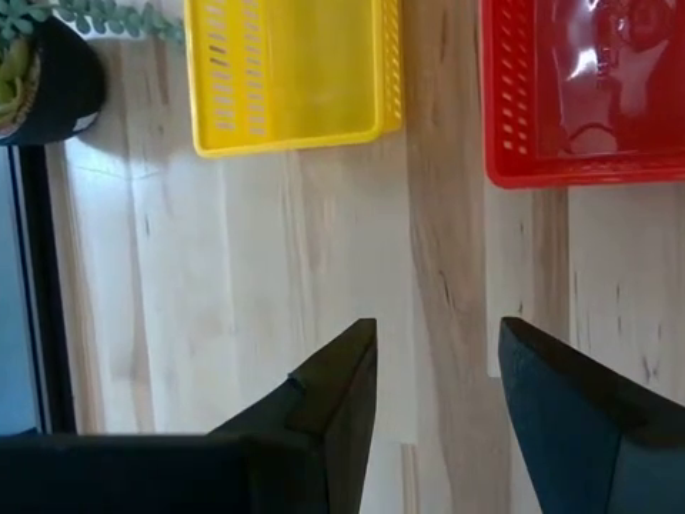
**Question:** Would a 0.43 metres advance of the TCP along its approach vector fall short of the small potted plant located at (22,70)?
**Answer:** No

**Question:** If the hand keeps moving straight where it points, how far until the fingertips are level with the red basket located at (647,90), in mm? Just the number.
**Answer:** 140

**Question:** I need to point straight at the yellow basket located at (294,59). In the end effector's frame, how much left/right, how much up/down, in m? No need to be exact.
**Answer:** 0.08 left, then 0.08 up

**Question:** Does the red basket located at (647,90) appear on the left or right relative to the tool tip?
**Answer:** right

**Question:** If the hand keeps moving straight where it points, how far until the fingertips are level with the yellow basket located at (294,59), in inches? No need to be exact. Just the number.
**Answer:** 9

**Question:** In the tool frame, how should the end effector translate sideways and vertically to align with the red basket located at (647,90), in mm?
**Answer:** 108 right, then 57 up

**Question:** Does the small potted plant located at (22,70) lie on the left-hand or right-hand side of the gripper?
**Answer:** left

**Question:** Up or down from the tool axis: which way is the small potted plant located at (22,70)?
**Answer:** up

